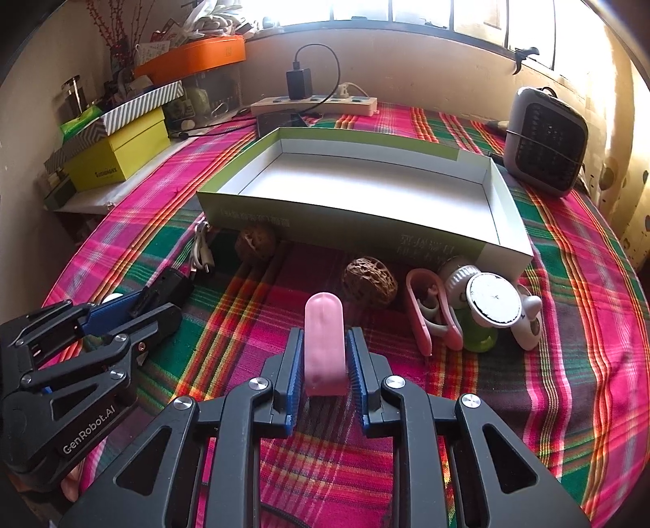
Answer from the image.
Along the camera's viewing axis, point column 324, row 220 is 152mm out.
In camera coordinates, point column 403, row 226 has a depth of 135mm.
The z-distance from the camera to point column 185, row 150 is 346mm.
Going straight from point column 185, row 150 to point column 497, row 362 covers 487mm.
